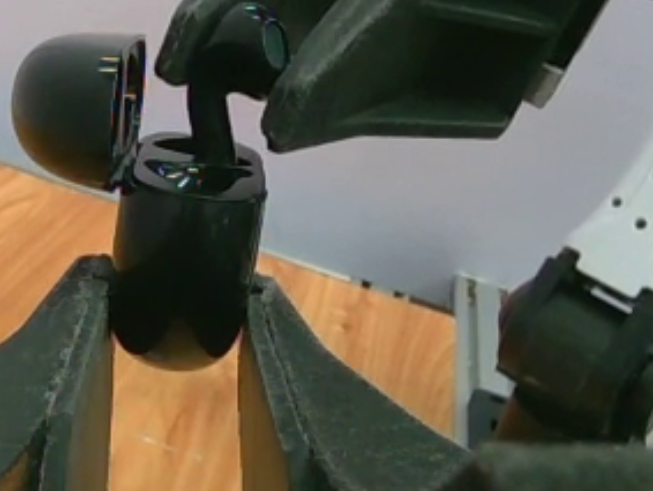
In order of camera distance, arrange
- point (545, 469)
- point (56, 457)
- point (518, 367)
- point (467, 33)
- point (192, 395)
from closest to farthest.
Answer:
point (545, 469)
point (56, 457)
point (467, 33)
point (518, 367)
point (192, 395)

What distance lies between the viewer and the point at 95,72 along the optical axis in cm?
11.2

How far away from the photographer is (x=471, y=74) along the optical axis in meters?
0.177

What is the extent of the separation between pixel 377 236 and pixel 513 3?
70.4 cm

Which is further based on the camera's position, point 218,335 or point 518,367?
point 518,367

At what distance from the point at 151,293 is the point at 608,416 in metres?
0.425

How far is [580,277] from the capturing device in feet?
1.698

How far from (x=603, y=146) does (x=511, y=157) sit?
0.076 metres

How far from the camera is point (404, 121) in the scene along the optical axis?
161mm

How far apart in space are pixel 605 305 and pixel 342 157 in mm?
386

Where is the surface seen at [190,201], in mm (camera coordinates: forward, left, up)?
(113, 17, 6)

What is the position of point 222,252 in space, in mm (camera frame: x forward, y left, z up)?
(118, 14, -1)

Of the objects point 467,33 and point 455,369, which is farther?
point 455,369

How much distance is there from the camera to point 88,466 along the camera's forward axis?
104 mm

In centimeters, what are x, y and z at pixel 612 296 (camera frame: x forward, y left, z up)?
(50.8, -14.9, -2.6)

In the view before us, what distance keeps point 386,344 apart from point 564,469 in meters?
0.677

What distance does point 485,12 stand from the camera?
161 millimetres

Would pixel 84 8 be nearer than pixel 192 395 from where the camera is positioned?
No

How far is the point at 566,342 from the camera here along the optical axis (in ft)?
1.659

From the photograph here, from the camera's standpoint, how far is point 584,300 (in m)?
0.511

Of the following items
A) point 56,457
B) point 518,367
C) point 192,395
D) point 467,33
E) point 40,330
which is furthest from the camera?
point 192,395

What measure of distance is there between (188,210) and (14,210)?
2.127 ft

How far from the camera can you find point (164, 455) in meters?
0.510
